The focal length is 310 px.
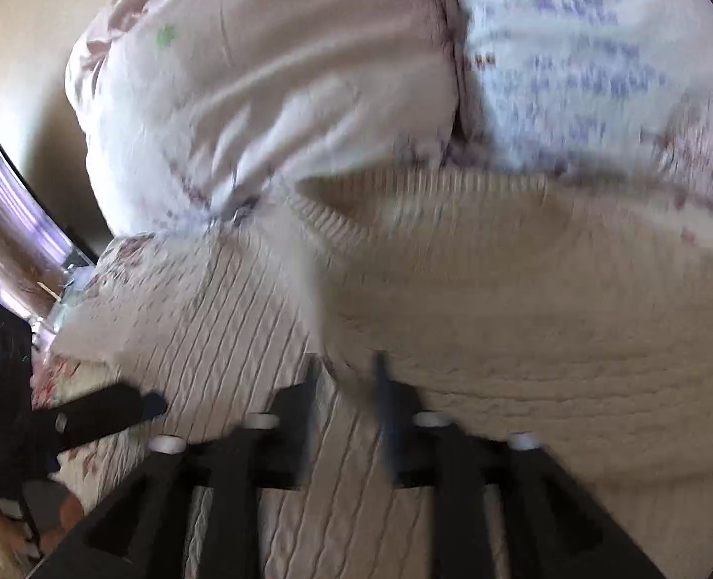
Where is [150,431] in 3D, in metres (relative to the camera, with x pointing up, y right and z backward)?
(-0.117, -0.166, -0.191)

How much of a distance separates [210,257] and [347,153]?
17.5 centimetres

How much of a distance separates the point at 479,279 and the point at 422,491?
128mm

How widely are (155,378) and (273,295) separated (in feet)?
0.448

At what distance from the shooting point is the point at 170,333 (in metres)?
0.252

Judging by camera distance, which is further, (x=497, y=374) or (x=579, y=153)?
(x=579, y=153)

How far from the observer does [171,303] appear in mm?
278

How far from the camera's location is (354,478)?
0.140m

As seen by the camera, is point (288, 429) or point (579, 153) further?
point (579, 153)

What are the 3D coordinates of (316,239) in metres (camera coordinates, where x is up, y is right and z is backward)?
(0.040, -0.032, -0.244)

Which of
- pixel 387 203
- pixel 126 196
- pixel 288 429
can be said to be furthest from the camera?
pixel 126 196

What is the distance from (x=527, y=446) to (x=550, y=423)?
0.074 meters

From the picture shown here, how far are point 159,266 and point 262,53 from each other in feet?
0.925

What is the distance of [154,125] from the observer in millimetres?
203

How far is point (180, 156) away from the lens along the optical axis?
0.230 metres

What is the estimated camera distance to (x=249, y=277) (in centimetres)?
24.9

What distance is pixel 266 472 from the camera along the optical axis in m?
0.072

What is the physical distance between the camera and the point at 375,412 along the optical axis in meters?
0.158

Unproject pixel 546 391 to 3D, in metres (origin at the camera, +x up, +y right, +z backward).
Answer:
(-0.053, 0.098, -0.132)

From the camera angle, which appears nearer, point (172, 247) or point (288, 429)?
point (288, 429)

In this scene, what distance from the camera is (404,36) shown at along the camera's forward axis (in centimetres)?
16.4

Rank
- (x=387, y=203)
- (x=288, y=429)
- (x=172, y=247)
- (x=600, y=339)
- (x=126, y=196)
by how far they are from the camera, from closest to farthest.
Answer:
(x=288, y=429)
(x=600, y=339)
(x=387, y=203)
(x=126, y=196)
(x=172, y=247)

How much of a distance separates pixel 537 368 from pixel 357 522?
0.123 metres
